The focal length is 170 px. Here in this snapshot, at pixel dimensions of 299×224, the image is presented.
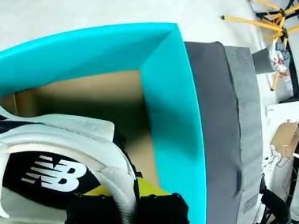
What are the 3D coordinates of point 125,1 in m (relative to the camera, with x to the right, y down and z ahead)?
(-0.150, -0.838, 1.041)

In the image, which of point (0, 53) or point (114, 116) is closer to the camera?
point (0, 53)

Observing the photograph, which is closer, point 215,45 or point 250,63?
point 215,45

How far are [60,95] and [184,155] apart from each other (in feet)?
0.64

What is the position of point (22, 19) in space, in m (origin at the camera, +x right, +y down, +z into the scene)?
(-0.895, -0.703, 0.803)

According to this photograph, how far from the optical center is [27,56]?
108mm

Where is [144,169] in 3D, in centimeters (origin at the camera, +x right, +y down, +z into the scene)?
(-0.7, 9.6, 26.8)

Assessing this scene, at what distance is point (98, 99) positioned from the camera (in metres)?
0.24

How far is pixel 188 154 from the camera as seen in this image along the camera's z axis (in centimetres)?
16.4

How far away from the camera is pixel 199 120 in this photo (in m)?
0.14

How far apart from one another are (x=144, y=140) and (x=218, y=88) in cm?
18.6

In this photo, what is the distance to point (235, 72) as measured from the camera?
343 mm

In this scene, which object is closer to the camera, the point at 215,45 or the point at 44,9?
the point at 215,45

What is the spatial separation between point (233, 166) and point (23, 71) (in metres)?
0.42

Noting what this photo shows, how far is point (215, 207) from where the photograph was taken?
1.070 ft

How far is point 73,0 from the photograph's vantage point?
0.92 metres

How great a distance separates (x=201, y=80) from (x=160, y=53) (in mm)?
160

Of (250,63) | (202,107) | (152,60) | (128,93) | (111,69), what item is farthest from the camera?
(250,63)

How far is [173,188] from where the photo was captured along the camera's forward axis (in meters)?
0.22

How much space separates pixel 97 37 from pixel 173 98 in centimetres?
9.7

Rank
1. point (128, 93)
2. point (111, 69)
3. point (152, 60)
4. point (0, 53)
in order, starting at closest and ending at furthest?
point (0, 53) → point (152, 60) → point (111, 69) → point (128, 93)

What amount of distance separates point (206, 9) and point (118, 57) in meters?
1.51

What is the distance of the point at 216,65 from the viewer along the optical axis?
12.78 inches
